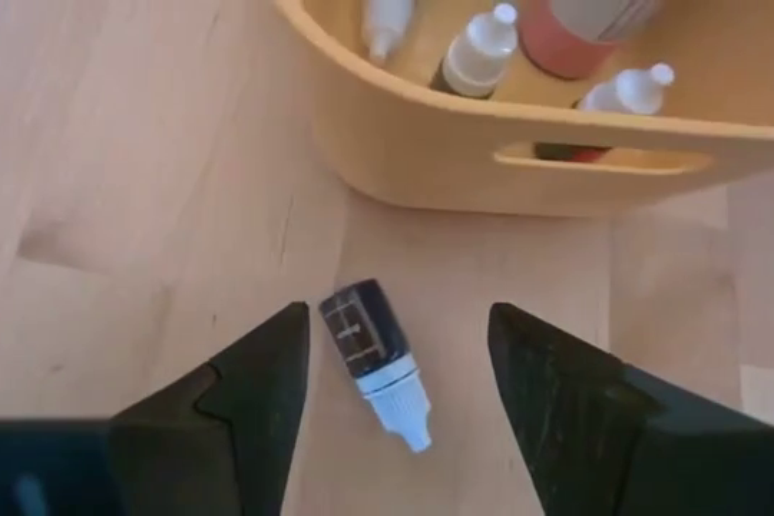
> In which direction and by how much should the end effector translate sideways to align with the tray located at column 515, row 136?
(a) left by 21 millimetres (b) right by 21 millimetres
(b) right by 21 millimetres
